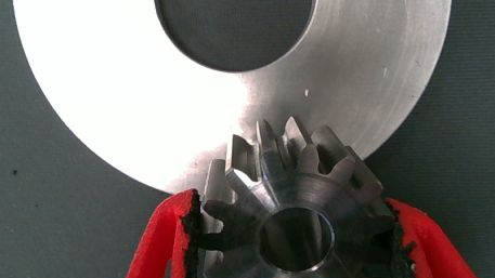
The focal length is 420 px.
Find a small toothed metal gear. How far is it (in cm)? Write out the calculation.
Position in the image: (301, 211)
Endpoints: (208, 216), (391, 227)
Size in the image = sqrt((391 - 208)^2 + (227 - 216)^2) = 183 px
True size: about 3.8 cm
Depth = focal length * true size / size in the image = 420 * 3.8 / 183 = 8.7 cm
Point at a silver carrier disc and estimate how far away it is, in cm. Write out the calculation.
Position in the image: (157, 114)
Endpoints: (16, 18), (447, 18)
Size in the image = 447 - 16 = 431 px
True size: about 12.9 cm
Depth = focal length * true size / size in the image = 420 * 12.9 / 431 = 12.6 cm
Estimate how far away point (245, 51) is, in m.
0.132
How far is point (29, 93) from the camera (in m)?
0.136
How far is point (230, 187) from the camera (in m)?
0.093
